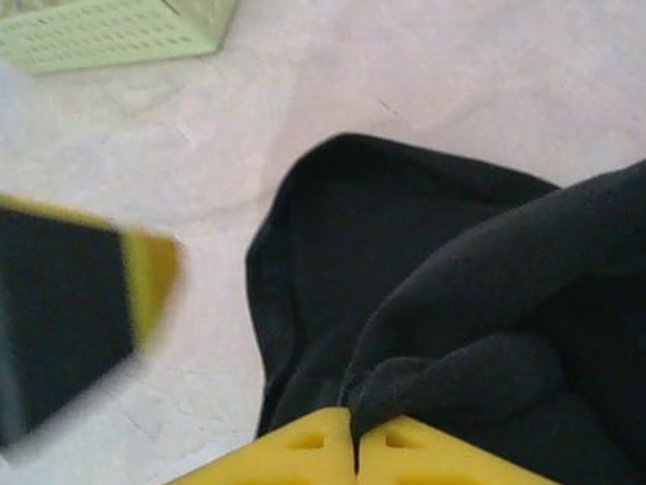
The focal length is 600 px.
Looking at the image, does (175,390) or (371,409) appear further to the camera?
(175,390)

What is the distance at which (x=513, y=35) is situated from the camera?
1.103 feet

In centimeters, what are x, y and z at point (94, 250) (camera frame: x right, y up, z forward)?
(-5.4, -0.2, 14.5)

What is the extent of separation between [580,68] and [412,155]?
0.100m

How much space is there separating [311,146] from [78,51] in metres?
0.266

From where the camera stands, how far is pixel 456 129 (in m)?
0.333

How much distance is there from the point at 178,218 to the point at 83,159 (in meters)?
0.141

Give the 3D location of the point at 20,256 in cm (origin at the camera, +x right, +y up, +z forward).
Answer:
(-6.5, -0.3, 13.2)

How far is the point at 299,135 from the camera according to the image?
1.291 ft

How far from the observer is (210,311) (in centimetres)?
37.8

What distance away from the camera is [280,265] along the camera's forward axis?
0.348m

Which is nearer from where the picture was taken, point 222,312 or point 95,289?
point 95,289

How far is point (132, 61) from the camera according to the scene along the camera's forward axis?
1.696 feet

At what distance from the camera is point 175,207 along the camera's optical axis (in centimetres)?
43.0

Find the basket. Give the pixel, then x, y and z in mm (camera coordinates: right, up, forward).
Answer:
(94, 16), at (-172, 170, 450)

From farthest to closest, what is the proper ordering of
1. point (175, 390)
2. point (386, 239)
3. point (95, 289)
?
point (175, 390)
point (386, 239)
point (95, 289)

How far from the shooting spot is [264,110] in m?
0.419

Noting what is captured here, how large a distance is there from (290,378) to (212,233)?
0.417ft
